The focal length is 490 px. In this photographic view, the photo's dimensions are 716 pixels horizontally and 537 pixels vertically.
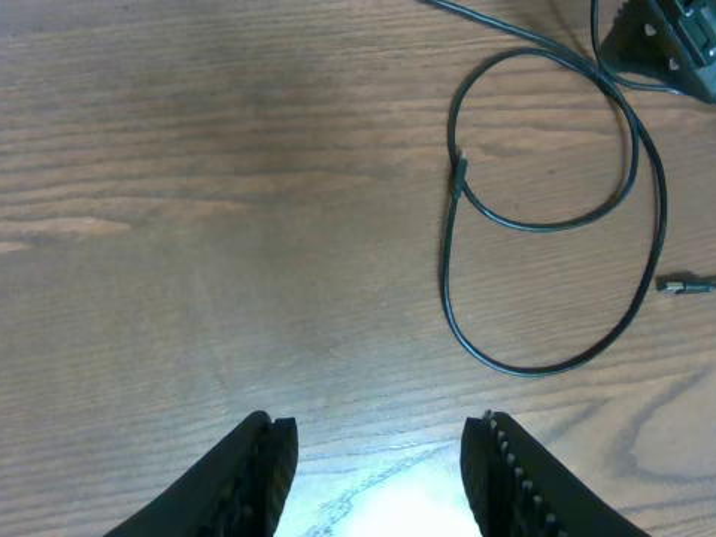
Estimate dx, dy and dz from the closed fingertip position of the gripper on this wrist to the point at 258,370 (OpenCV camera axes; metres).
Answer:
(-0.066, 0.031, 0.214)

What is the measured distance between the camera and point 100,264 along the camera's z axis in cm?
31.0

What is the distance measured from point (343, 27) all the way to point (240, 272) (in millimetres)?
189

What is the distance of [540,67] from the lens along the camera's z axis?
0.355 meters

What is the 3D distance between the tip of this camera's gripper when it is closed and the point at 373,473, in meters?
0.232

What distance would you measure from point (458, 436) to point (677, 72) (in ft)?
0.786

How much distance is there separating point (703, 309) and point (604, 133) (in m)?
0.148

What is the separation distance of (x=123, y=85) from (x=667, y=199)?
0.393m

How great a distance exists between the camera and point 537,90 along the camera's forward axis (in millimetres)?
352

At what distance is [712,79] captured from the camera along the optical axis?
21.3 cm

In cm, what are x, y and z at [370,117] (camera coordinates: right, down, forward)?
(0.9, -10.6, 33.8)

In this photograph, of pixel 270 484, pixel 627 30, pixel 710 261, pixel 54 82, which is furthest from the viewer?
pixel 710 261

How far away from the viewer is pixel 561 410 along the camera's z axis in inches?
12.63

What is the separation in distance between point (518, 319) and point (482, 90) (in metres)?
0.167

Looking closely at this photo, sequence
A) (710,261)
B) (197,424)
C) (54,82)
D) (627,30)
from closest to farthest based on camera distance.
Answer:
1. (627,30)
2. (197,424)
3. (54,82)
4. (710,261)

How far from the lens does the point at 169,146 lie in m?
0.324

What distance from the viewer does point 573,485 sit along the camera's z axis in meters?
0.066

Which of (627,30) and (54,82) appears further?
(54,82)

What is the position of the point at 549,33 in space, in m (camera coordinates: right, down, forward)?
(0.146, -0.179, 0.360)

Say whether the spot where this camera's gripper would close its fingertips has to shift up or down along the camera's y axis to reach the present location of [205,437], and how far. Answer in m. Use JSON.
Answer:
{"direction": "down", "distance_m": 0.070}

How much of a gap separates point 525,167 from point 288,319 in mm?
198

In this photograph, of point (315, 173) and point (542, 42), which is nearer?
point (315, 173)

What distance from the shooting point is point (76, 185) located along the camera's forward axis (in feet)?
1.037

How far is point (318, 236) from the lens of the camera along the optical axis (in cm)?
32.4

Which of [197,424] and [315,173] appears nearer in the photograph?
[197,424]

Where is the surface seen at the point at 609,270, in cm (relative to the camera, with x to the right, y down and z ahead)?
(18.0, 0.2, 33.7)

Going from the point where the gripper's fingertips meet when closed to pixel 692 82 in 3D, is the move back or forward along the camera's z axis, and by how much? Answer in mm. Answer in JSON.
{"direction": "forward", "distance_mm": 125}
